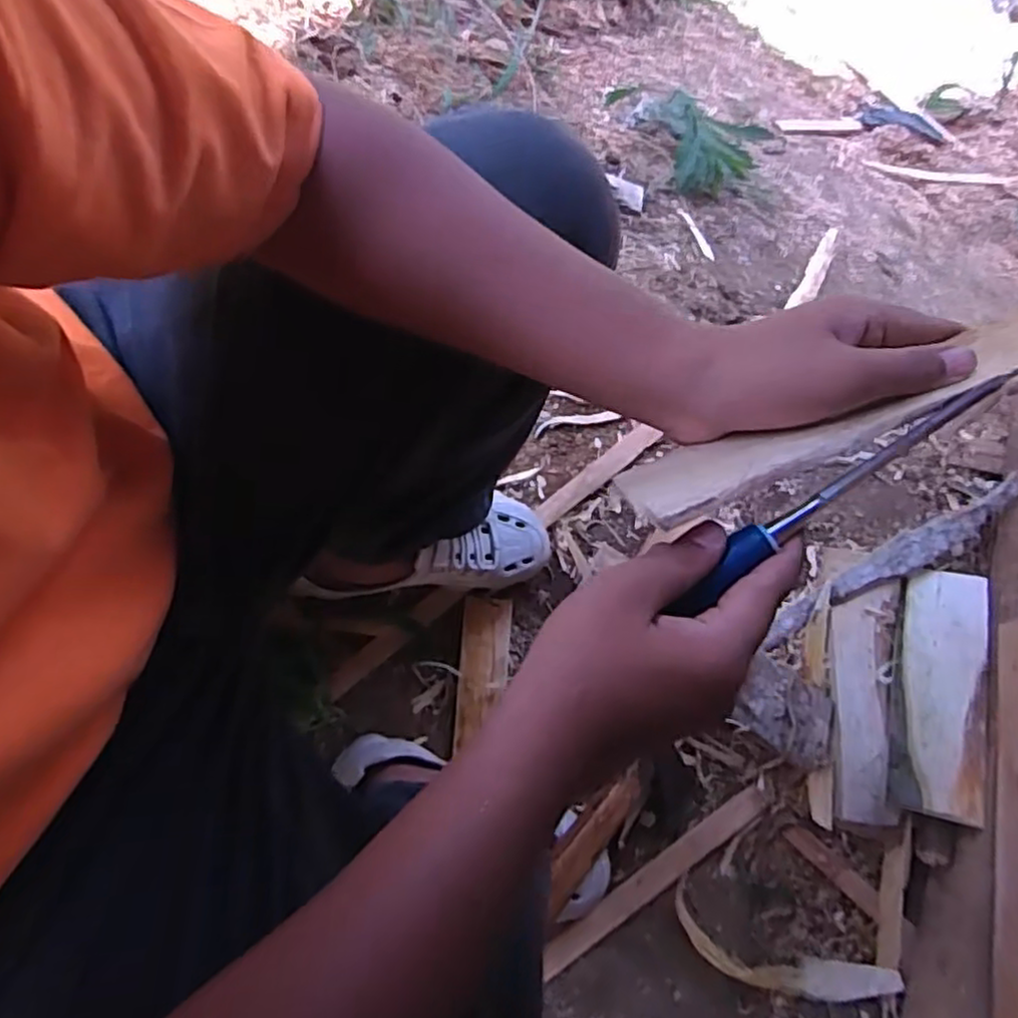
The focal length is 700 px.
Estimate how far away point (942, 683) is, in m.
0.732
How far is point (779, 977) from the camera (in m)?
0.672
